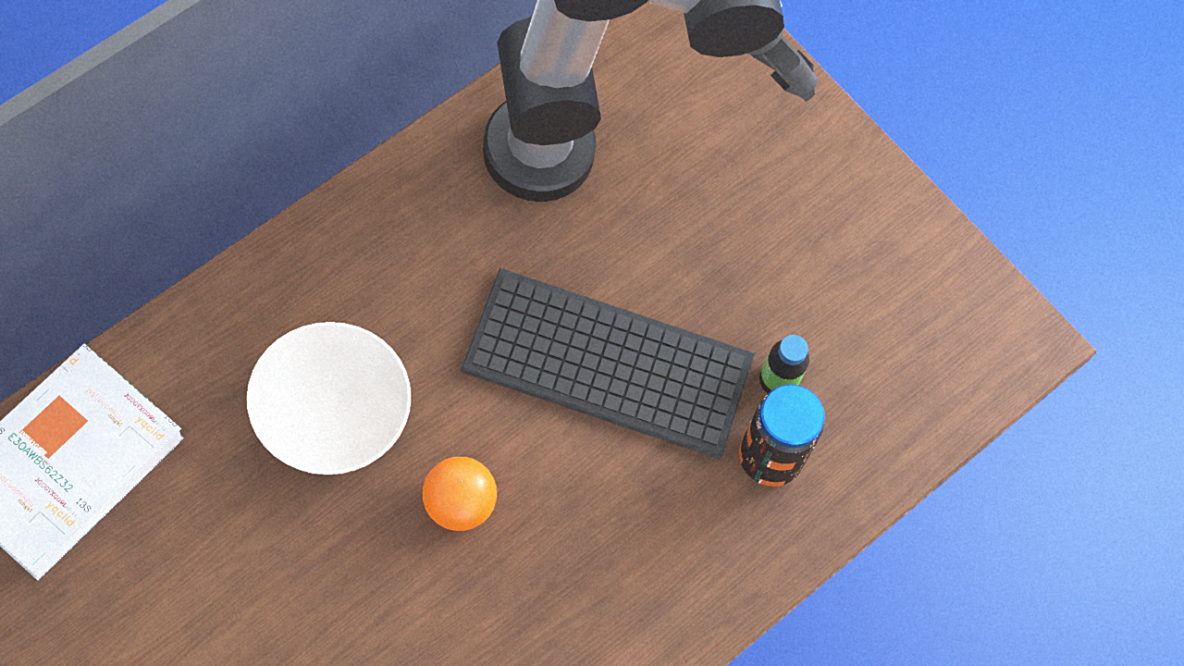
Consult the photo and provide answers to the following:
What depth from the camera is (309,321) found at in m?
2.21

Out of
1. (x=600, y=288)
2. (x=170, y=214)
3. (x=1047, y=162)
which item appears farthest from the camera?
(x=1047, y=162)

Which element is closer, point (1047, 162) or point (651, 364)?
point (651, 364)

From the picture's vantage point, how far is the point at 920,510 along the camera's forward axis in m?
3.11

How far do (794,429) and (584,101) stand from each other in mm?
409

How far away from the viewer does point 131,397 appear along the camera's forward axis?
2.12m

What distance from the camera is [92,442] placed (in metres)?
2.10

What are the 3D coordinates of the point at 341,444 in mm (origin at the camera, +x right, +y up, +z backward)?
(-269, -120, -2152)

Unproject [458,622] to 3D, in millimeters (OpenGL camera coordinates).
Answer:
(-140, -303, -2092)

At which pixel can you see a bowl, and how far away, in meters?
[328,398], 2.171 meters

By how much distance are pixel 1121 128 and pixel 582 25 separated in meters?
1.69

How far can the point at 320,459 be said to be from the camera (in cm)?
213.5

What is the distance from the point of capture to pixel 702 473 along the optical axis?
7.157 ft

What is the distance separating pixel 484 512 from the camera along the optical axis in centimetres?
208.8

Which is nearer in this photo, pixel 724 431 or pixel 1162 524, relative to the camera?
pixel 724 431

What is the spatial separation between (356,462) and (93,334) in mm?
597

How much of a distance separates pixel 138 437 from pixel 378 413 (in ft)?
0.84

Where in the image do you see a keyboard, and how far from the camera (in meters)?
(609, 363), 2.203 meters

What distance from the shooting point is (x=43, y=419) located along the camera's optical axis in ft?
6.90
